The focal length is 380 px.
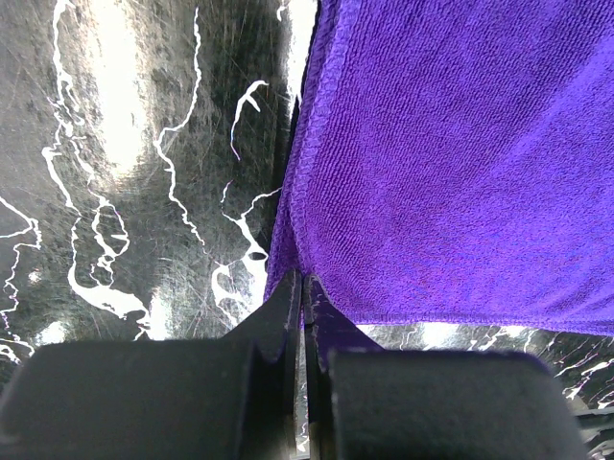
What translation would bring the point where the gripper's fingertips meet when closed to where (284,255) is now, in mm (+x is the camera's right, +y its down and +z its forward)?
(-8, -11, 0)

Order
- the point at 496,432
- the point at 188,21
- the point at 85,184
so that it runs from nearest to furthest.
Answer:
the point at 496,432
the point at 188,21
the point at 85,184

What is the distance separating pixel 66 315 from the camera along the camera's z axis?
0.157 metres

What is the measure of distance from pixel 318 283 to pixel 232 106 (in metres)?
0.064

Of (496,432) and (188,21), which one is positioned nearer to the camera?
(496,432)

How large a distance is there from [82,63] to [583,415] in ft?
1.573

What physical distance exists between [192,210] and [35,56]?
0.063 meters

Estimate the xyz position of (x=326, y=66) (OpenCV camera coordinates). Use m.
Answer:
(0.005, -0.048, 0.108)

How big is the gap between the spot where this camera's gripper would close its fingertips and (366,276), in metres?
0.032

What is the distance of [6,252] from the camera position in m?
0.134

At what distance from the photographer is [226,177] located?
0.133 meters

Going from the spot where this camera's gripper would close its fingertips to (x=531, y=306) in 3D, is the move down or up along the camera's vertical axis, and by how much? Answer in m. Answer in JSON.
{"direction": "down", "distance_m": 0.022}

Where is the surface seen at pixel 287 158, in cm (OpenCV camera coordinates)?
(-0.7, -2.7, 13.3)

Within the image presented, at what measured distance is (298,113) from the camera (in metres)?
0.124

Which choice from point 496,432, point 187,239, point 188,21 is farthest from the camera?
point 187,239

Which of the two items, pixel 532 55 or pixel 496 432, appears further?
pixel 532 55

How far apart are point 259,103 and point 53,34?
5.7 centimetres

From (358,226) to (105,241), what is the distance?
0.316 feet

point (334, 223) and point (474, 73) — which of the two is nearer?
point (474, 73)

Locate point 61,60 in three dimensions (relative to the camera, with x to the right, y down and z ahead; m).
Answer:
(-0.068, -0.048, 0.102)

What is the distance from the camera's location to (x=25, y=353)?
16.5cm

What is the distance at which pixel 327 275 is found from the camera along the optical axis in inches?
6.33

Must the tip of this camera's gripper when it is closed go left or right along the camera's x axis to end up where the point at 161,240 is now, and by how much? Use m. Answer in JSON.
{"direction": "left", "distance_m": 0.054}

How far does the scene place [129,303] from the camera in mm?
160

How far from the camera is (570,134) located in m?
0.140

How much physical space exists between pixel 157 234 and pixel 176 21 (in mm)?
74

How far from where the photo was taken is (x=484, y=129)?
13.2cm
